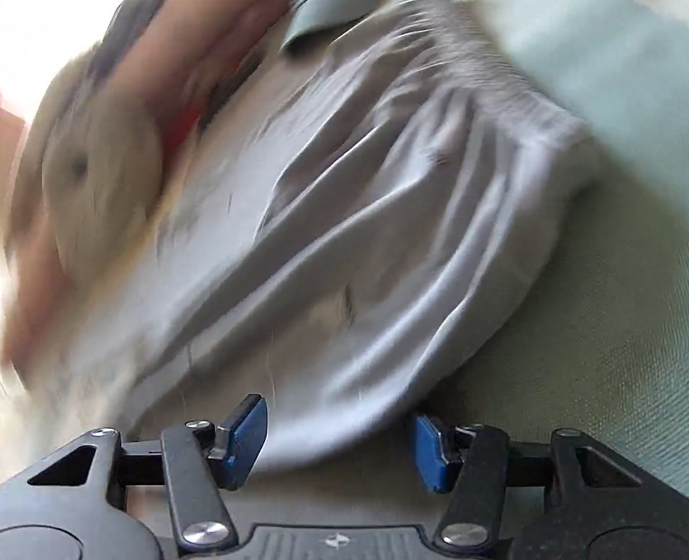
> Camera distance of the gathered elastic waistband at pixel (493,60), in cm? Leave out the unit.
19
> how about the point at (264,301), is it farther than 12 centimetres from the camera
Yes.
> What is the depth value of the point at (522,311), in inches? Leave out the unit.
5
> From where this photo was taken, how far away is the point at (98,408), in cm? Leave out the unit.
47
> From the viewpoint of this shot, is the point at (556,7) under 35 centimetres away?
Yes.
